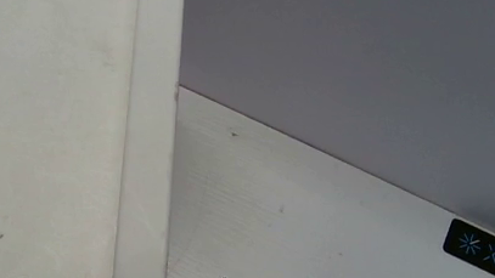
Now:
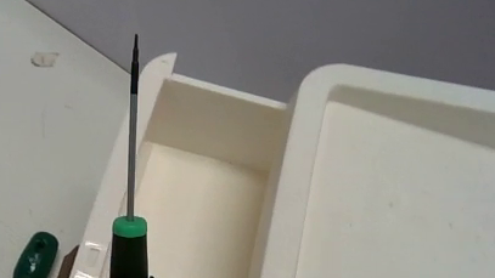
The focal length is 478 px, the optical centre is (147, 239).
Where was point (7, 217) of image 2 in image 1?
out of view
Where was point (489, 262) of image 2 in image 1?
out of view
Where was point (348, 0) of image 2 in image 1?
out of view
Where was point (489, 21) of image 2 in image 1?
out of view
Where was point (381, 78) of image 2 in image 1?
out of view
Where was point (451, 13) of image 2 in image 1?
out of view
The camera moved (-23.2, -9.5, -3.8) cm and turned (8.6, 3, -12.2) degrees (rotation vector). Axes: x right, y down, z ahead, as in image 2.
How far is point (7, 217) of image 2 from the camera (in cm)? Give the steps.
Same point in image 1: out of view, so can't triangulate
Depth by eye ≈ 46.8 cm
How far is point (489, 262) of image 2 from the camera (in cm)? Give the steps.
Same point in image 1: out of view, so can't triangulate
Depth by eye ≈ 23.5 cm
